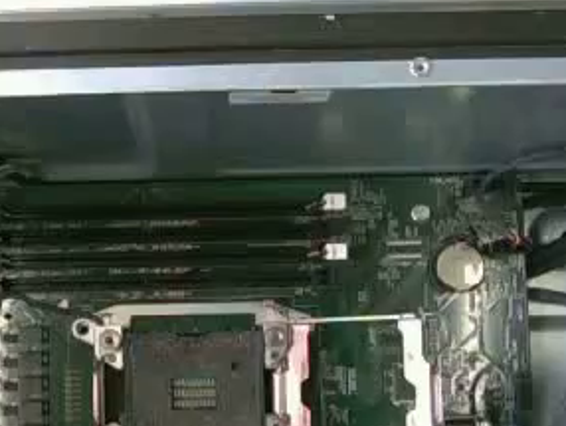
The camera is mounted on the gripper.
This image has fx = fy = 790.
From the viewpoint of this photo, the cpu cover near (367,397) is 33.5 centimeters away.
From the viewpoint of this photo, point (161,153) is 30.1 centimeters away.
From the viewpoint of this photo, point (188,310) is 33.1 centimeters away.
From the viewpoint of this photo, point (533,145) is 31.3 centimeters away.
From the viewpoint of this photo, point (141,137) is 28.1 centimeters away.
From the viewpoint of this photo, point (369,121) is 26.4 centimeters away.
